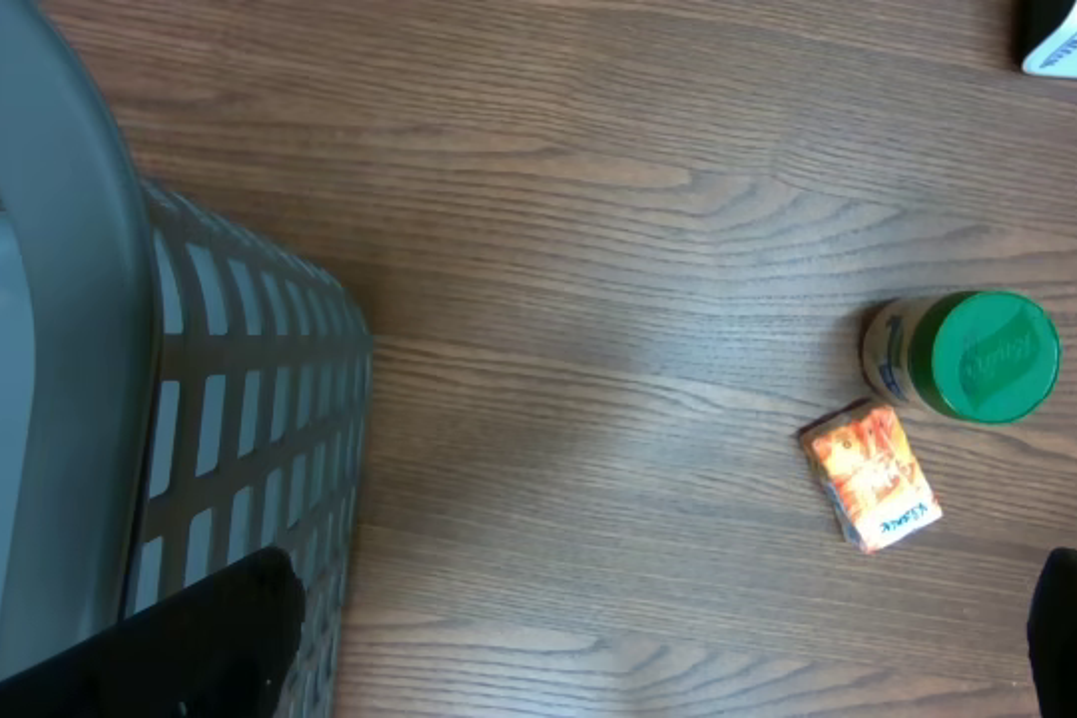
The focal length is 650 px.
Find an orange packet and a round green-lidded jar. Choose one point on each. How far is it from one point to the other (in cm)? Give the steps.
Orange packet: pixel (864, 465), depth ≈ 36.4 cm
Round green-lidded jar: pixel (962, 350), depth ≈ 30.9 cm
Difference in the image plane ≈ 7.0 cm
Depth difference = 36.4 - 30.9 = 5.5 cm
Total distance = √(difference in the image plane² + depth difference²) = √(7.0² + 5.5²) = 8.9 cm
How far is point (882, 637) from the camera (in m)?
0.403
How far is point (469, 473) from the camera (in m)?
0.383
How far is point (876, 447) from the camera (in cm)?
36.5
